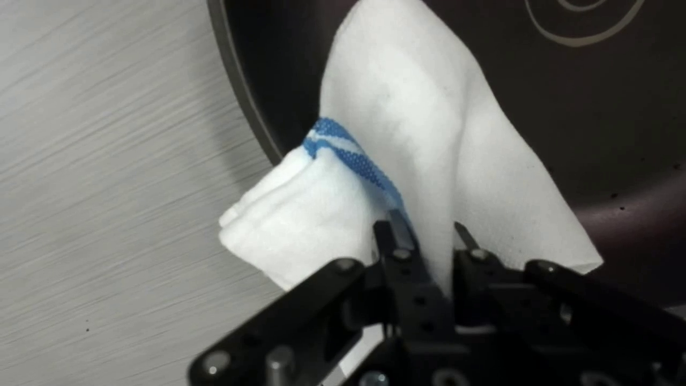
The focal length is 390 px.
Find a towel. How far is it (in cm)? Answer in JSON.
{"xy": [415, 148], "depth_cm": 13.9}
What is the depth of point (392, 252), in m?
0.131
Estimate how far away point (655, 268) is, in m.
0.193
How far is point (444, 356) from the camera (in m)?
0.077
